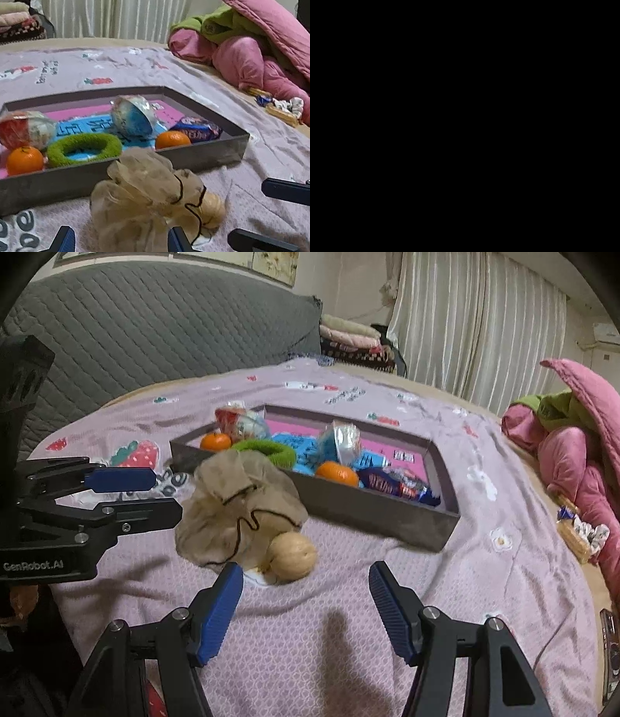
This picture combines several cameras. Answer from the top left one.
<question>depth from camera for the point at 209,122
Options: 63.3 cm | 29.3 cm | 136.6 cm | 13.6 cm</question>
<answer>29.3 cm</answer>
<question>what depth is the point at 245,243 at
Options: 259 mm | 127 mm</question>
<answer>127 mm</answer>
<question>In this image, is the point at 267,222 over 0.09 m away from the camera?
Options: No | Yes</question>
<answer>Yes</answer>
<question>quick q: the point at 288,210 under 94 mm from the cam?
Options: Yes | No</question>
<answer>No</answer>
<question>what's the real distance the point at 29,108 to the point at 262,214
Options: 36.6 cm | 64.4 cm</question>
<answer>36.6 cm</answer>
